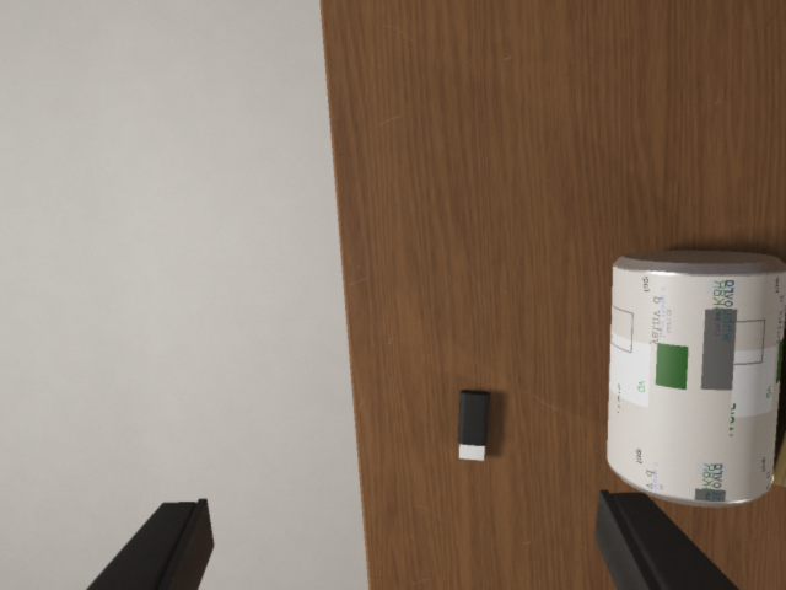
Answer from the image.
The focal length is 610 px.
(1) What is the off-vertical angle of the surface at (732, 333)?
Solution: 85 deg
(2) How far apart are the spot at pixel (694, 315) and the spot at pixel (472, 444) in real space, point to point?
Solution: 6 inches
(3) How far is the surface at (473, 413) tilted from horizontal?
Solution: 0 deg
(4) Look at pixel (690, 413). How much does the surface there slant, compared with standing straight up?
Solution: 73 deg
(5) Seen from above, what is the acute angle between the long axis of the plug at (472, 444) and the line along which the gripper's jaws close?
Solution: 87 deg
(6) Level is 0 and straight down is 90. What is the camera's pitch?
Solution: 78 deg
